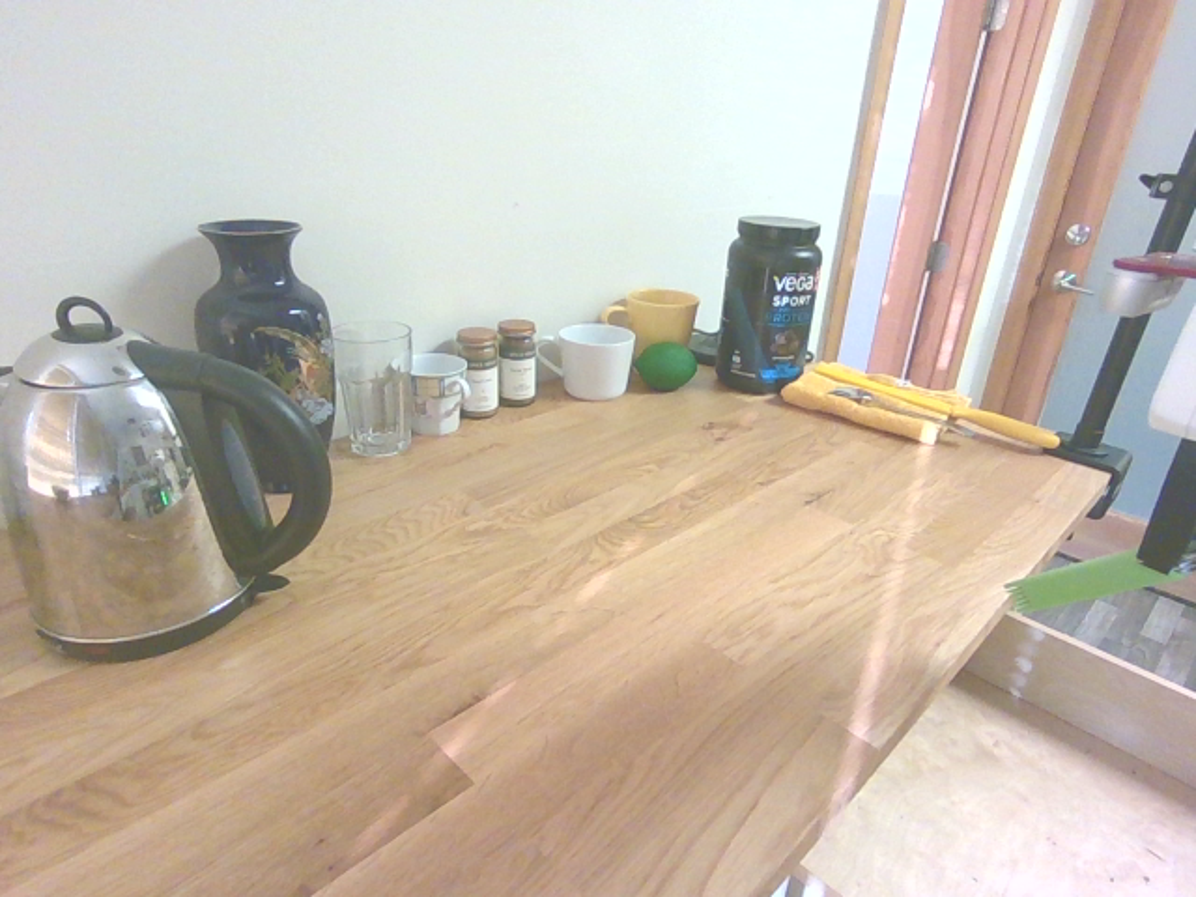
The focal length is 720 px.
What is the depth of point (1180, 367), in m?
0.337
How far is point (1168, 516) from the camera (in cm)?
42.0
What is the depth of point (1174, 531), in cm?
42.1
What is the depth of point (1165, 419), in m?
0.344
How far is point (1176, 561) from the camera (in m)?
0.425
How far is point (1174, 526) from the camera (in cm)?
42.0
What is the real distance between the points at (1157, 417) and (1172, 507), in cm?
10.6
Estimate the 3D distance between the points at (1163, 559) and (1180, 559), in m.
0.008
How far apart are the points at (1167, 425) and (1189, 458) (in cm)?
8.2
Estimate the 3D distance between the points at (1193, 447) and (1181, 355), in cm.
9.5
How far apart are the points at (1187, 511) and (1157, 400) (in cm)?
11.3
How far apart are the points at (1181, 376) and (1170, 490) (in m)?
0.113
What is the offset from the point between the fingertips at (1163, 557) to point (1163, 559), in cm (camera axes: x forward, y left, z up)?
-0.9, 0.7, 0.0
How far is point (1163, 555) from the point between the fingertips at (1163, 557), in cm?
1.3
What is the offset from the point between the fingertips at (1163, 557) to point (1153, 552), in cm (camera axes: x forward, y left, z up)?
-0.7, 1.1, 0.4
